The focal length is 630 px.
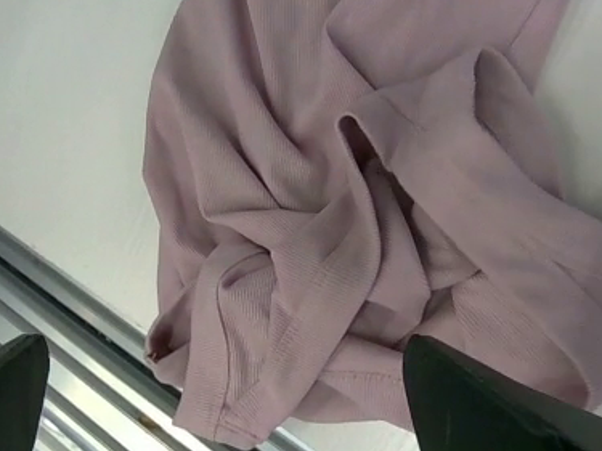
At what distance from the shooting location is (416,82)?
0.319 m

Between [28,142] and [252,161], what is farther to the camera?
[28,142]

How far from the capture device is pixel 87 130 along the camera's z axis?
15.99 inches

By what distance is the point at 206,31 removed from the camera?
0.341 m

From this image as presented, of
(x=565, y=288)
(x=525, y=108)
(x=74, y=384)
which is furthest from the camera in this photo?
(x=74, y=384)

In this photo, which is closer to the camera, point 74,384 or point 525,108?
point 525,108

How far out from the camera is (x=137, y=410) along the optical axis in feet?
1.297

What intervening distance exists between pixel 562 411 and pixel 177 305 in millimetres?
277

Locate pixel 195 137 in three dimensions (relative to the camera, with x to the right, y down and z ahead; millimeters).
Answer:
(-57, -47, 337)

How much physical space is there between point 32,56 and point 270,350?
0.273 metres

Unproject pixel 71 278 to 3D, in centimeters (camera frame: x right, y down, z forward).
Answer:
(-15.7, 3.6, 41.5)

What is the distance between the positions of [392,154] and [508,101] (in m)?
0.060

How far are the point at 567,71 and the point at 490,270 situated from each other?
0.328 ft

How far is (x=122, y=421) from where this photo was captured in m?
0.396

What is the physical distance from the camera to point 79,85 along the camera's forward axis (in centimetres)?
40.9

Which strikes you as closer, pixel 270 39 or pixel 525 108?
pixel 525 108

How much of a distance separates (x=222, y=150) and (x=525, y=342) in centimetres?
17.5

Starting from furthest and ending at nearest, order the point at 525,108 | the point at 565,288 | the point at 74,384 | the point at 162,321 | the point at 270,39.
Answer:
the point at 74,384, the point at 162,321, the point at 270,39, the point at 525,108, the point at 565,288

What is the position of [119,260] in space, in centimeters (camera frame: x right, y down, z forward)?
(-11.8, 2.3, 39.7)

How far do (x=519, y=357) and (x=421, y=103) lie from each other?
12.4 centimetres

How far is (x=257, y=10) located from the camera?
32.3cm

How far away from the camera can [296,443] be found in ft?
1.163

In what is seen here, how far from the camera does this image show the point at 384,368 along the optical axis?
0.302 m
